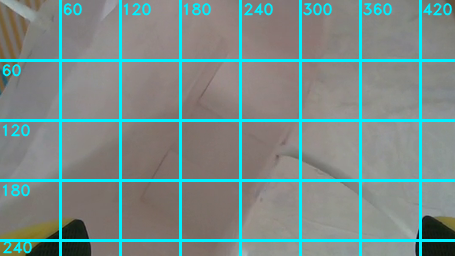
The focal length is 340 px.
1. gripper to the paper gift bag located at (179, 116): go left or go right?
left
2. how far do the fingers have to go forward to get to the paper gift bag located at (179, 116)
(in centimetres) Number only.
27.1
